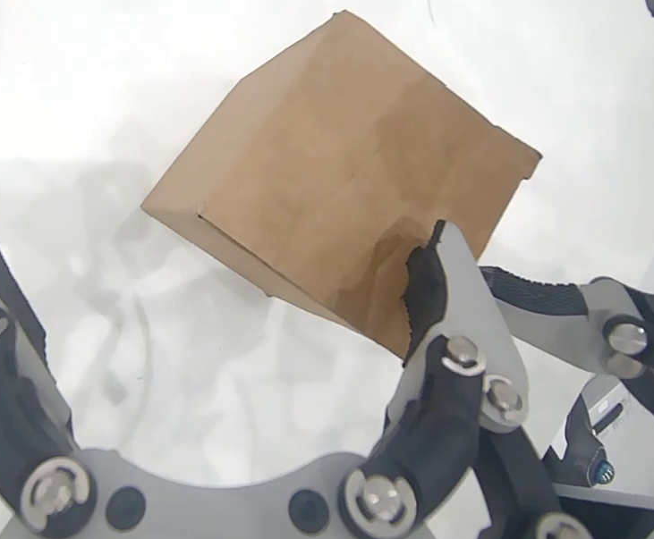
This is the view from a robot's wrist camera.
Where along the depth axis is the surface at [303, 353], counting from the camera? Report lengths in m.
Maybe 0.233m.
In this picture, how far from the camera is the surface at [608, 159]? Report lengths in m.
I'd estimate 0.375m.
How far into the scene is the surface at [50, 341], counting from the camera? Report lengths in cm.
That's 16.0cm.
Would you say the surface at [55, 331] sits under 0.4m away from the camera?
yes
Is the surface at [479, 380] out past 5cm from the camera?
yes
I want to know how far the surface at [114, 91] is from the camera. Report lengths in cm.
That's 15.9cm.
